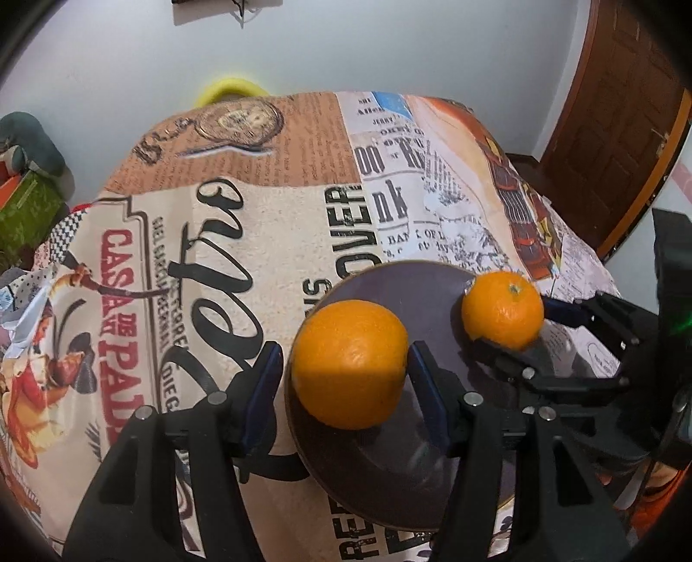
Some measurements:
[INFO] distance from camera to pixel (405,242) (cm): 24.5
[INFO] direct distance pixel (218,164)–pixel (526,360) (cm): 33.3
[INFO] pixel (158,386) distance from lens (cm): 14.3
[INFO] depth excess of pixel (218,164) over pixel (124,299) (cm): 7.9
